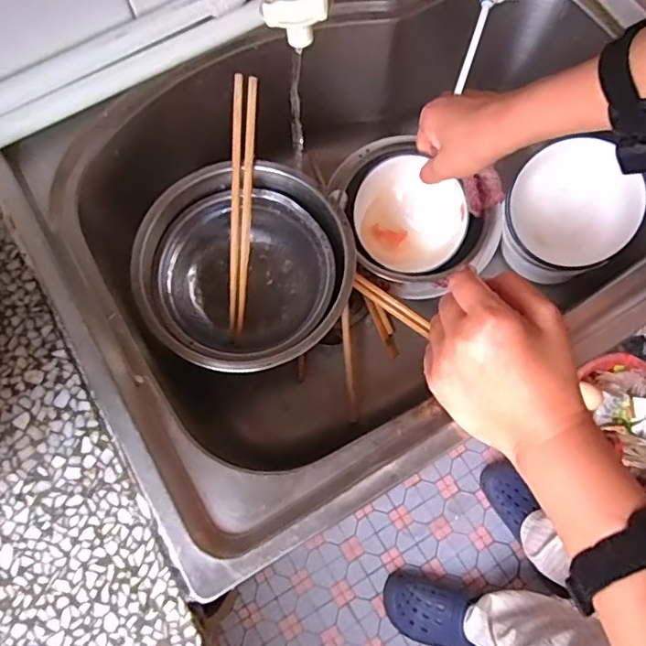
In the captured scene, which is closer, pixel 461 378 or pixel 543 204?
pixel 461 378

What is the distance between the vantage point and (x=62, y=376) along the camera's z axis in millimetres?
400

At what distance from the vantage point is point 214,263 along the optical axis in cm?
53.7

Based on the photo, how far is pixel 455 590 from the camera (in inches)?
42.34

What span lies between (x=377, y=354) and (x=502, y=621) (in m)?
0.646

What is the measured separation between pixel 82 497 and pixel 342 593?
845 mm

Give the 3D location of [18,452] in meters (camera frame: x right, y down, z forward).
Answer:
(-0.215, 0.092, 0.384)

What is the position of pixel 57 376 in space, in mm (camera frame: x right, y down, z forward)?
(-196, 39, 400)

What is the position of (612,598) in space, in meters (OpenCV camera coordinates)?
(0.151, 0.144, 0.283)

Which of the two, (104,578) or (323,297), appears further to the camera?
(323,297)

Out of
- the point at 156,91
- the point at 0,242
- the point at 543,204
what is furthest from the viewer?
the point at 543,204

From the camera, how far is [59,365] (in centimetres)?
40.2

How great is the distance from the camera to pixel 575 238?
1.831 ft

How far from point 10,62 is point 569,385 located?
18.74 inches

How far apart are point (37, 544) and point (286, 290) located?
0.959ft

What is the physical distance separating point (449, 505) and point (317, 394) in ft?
2.215

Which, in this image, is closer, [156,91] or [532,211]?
[156,91]

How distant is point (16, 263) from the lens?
1.393ft

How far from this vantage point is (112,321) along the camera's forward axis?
1.383 ft

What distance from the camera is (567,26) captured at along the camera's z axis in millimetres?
527

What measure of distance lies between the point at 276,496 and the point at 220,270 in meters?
0.242

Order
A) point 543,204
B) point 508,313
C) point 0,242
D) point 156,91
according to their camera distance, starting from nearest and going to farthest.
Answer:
point 508,313 → point 0,242 → point 156,91 → point 543,204

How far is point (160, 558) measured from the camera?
36.8 centimetres
